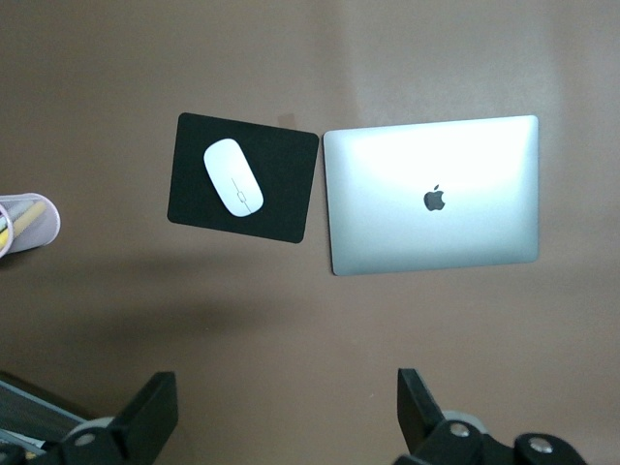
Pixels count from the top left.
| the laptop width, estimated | 20.8 centimeters |
